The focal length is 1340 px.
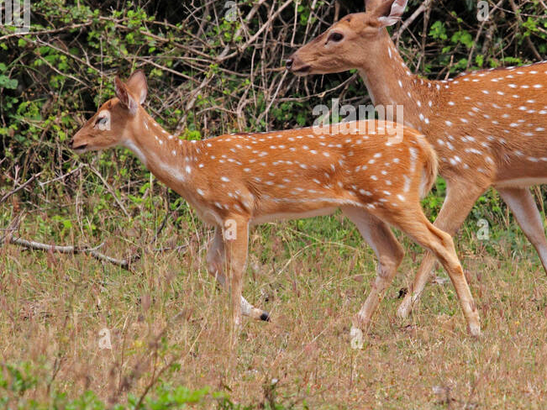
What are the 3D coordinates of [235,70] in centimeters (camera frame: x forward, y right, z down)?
(999, -28, -100)

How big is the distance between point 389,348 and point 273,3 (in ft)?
12.4

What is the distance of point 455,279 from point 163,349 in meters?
2.04

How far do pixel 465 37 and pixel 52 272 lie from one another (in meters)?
3.42

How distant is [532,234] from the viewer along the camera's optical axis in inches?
317

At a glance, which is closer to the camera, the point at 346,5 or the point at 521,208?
the point at 521,208

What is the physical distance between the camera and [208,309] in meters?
7.06

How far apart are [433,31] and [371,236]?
246cm

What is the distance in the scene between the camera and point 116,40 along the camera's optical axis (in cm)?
950

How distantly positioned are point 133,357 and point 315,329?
130 cm

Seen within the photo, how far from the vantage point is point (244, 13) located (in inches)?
416

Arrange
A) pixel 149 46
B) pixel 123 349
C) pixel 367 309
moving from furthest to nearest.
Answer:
pixel 149 46
pixel 367 309
pixel 123 349

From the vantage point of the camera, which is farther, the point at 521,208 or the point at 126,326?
the point at 521,208

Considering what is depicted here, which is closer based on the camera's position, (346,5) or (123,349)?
(123,349)

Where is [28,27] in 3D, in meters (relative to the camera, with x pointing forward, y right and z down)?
(9.73, -1.76, -1.28)

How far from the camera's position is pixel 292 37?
9.66 metres

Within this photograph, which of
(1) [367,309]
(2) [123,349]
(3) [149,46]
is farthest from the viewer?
(3) [149,46]

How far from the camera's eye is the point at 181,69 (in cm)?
1018

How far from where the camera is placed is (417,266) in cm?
853

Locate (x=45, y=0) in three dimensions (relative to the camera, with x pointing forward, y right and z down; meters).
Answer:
(9.52, -1.60, -1.44)

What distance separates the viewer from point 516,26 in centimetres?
944

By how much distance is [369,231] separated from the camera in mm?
7674

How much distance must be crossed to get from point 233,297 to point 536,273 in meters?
2.13
